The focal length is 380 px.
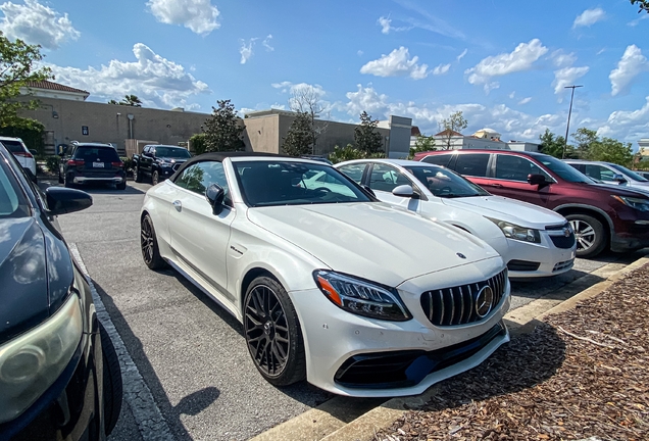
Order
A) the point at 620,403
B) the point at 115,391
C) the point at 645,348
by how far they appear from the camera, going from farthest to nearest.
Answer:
the point at 645,348
the point at 620,403
the point at 115,391

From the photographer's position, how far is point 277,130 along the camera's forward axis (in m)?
32.8

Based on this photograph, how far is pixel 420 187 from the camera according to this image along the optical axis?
18.0ft

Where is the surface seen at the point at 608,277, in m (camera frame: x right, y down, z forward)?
(3.91, 0.78, 5.27)

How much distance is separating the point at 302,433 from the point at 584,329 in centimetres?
257

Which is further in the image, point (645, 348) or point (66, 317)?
point (645, 348)

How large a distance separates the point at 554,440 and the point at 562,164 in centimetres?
664

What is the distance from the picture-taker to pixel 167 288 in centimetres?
434

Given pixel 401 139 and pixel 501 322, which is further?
pixel 401 139

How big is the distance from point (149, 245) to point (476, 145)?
58866 millimetres

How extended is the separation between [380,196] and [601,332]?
335 cm

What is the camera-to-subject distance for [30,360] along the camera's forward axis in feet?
3.81

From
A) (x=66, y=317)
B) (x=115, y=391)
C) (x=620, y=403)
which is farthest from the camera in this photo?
(x=620, y=403)

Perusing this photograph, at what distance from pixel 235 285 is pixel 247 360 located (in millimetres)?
584

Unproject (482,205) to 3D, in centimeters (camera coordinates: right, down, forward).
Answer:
(210, -20, 510)

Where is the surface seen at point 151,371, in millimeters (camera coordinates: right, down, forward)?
(-1244, 1082, 2752)

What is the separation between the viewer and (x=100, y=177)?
13359 millimetres

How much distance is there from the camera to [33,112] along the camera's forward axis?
28.5 m

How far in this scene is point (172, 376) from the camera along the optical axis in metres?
2.69

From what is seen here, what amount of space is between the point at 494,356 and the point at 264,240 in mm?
1862

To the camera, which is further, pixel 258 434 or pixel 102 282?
pixel 102 282

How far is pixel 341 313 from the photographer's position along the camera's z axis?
217 centimetres

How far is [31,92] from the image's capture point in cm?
2052
